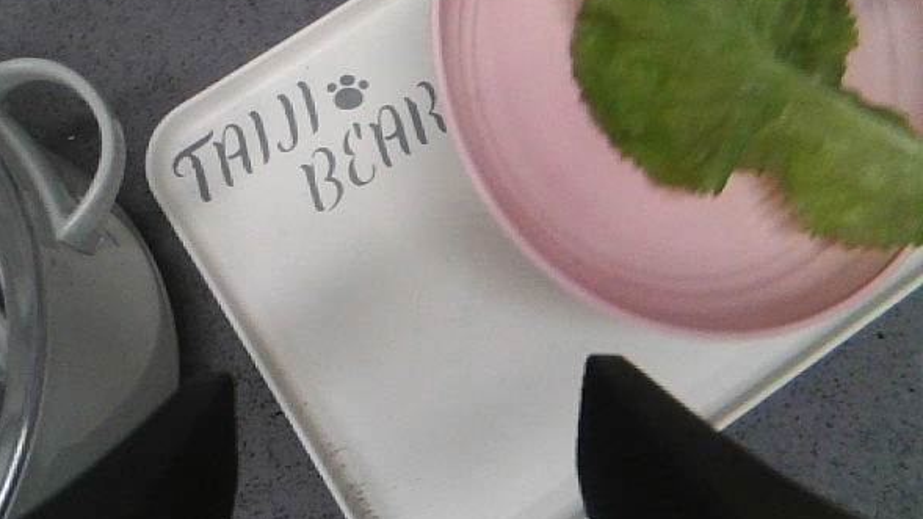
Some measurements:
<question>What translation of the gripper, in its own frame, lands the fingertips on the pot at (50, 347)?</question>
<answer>107 millimeters left, 52 millimeters down, 109 millimeters forward</answer>
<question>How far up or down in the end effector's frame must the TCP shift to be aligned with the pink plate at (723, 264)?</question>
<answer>44 millimeters down</answer>
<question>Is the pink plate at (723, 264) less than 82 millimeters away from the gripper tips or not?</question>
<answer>no</answer>
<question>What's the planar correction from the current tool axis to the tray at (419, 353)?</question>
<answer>10 millimeters right, 115 millimeters down</answer>
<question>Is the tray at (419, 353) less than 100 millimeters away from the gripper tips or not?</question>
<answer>no</answer>
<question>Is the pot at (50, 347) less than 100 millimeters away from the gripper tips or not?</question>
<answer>no</answer>
